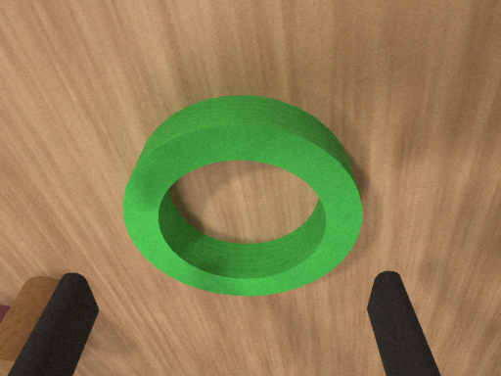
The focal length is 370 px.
The gap from the gripper tips to the cylinder is around 16 cm.
The estimated depth of pixel <460, 268> from the camera is 22 cm.
The lateral offset of pixel <349, 216> from the gripper fingertips is 5 cm right.
Distance from the fingertips to the roll of tape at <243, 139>: 6 cm.
Depth-wise, along the approach, pixel <393, 185> lies in front of the fingers by 7 cm.
